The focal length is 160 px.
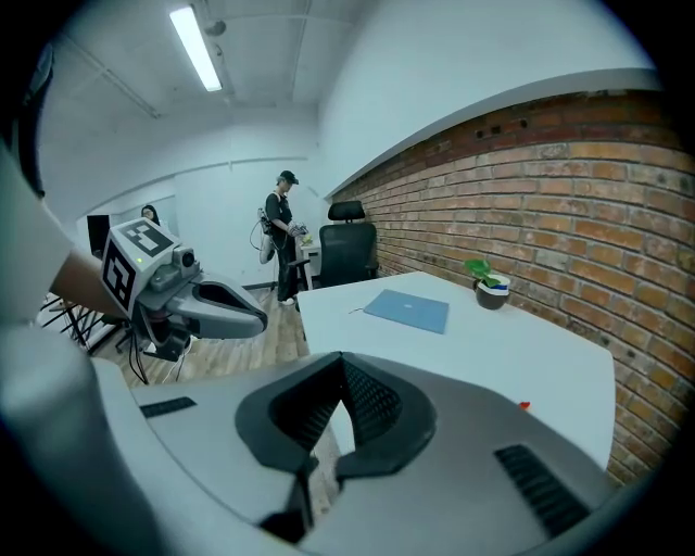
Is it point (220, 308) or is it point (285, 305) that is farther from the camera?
point (285, 305)

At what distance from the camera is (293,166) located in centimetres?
231.1

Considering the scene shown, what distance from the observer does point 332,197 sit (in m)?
2.481

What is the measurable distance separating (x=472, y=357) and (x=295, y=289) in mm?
2196

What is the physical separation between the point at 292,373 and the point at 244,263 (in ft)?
9.506

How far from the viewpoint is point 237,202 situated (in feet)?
7.151

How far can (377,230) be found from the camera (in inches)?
54.52

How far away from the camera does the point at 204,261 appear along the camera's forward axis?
2205 millimetres

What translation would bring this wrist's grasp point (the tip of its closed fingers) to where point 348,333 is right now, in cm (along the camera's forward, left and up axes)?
(25.9, -1.3, -8.6)

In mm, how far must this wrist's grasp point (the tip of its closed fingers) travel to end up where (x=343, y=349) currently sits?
234

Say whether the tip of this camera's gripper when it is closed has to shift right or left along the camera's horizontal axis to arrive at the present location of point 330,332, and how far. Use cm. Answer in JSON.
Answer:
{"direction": "left", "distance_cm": 2.7}

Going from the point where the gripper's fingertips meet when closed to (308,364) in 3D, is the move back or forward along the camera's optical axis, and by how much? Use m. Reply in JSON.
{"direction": "back", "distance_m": 0.018}

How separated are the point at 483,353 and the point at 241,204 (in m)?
2.993

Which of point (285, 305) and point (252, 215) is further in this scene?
point (252, 215)

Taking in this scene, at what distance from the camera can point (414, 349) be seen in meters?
0.299

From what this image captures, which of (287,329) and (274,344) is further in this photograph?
(287,329)

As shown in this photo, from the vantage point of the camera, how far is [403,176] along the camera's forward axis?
958mm

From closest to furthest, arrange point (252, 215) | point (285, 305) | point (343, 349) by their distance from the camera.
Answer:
point (343, 349) < point (285, 305) < point (252, 215)

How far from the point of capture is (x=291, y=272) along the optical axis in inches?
81.40

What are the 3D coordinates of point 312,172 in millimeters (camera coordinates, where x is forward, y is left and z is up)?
(2428, 544, 1665)

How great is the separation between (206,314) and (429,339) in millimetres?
384

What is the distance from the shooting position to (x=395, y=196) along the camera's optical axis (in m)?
1.068

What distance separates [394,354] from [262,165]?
296.8 cm

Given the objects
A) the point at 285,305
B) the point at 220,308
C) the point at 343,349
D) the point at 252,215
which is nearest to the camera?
the point at 220,308

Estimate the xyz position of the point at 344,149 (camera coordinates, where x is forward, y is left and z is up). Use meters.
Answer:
(1.416, 0.006, 1.240)

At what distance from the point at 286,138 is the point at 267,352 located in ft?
9.847

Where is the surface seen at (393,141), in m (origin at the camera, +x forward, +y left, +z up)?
(0.775, -0.277, 0.756)
